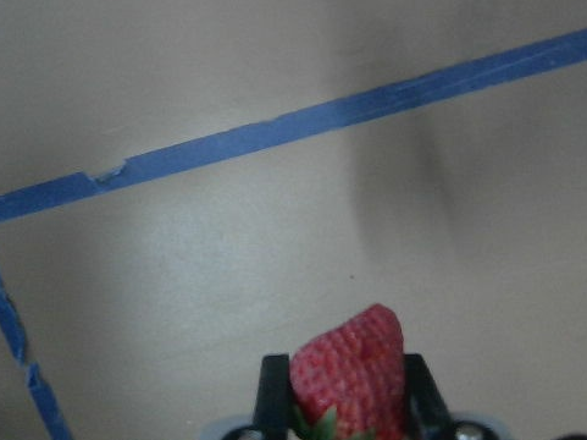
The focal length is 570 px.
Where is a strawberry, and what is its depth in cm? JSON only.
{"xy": [348, 380], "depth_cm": 13.2}
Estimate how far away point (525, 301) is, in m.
0.204
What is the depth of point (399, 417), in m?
0.134
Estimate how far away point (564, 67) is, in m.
0.183
